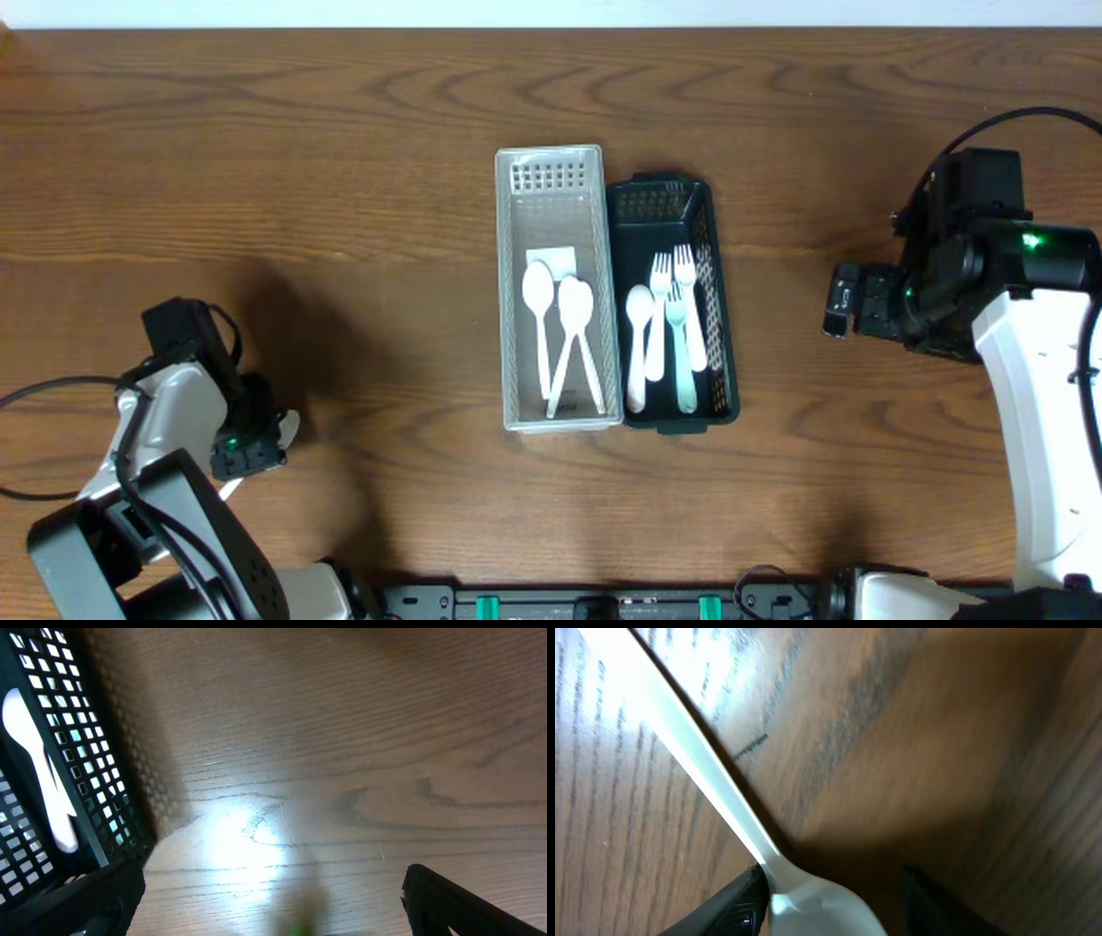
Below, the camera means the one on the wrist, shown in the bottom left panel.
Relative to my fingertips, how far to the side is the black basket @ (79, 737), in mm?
left by 140 millimetres
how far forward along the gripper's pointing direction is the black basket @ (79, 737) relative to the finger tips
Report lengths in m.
0.121 metres
